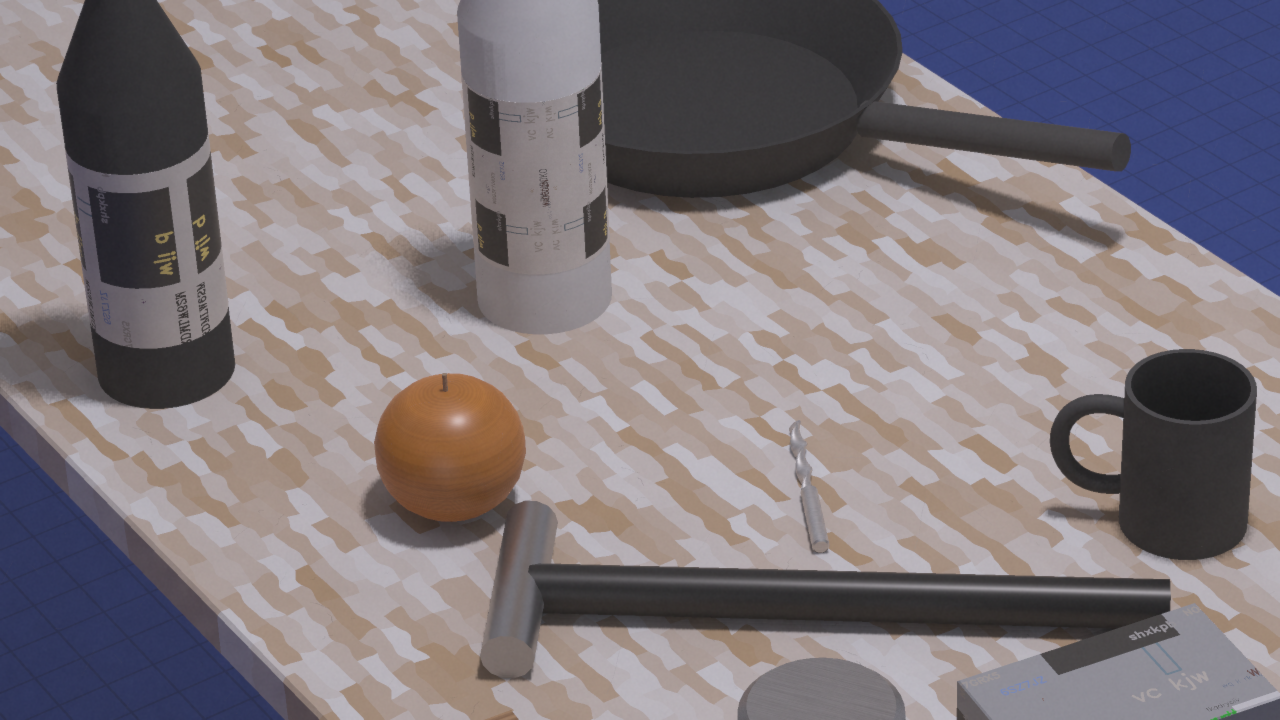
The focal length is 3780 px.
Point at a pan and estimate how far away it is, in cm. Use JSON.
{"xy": [780, 97], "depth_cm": 229.6}
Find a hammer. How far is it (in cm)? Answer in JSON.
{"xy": [778, 594], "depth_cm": 187.0}
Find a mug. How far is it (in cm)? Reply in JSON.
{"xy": [1175, 452], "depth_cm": 187.9}
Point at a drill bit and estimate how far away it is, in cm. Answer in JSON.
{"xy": [808, 492], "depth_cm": 195.8}
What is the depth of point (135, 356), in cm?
203.8
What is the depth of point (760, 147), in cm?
217.1
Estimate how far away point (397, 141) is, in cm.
227.7
